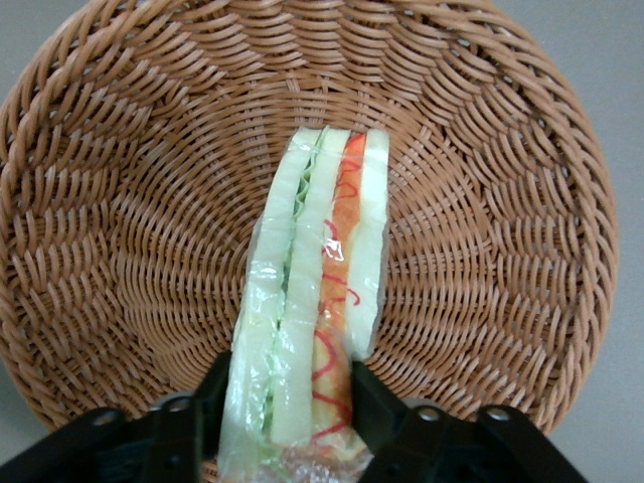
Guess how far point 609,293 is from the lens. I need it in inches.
6.9

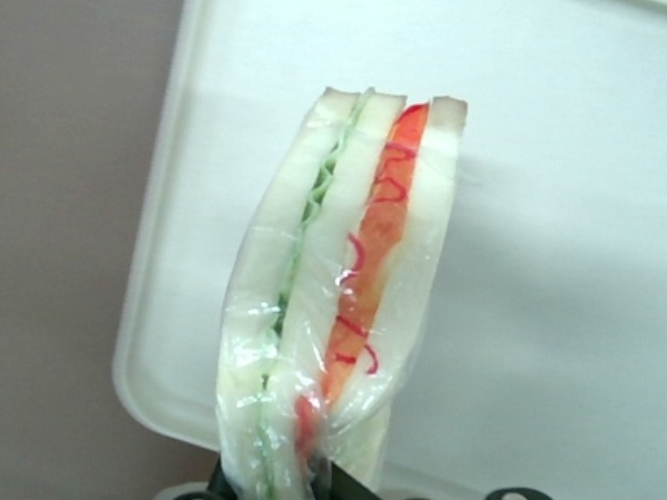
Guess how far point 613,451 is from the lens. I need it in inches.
11.8

